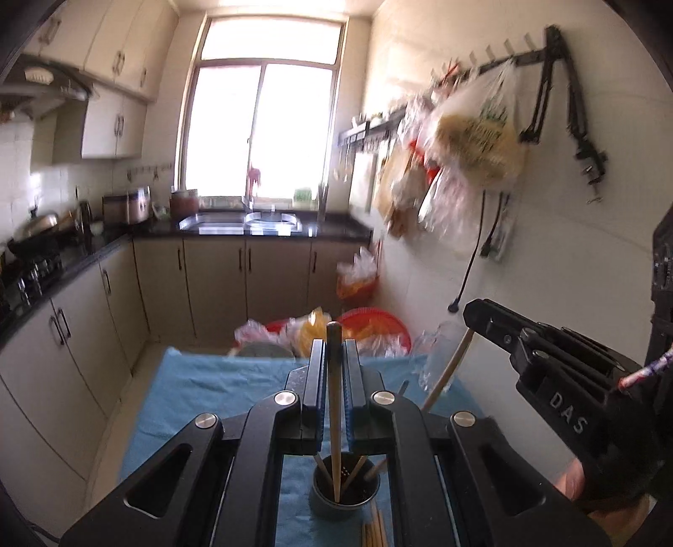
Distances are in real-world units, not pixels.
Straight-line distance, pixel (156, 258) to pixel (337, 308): 1.16 m.
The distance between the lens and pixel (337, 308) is 1.62 m.
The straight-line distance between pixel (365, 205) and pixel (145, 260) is 1.37 m.
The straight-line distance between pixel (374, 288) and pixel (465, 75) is 1.11 m.
